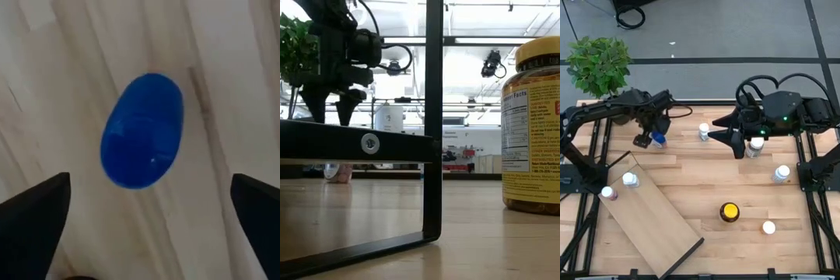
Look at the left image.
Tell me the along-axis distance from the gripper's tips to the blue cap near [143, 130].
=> 19 mm
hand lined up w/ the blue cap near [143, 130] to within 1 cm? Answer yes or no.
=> No
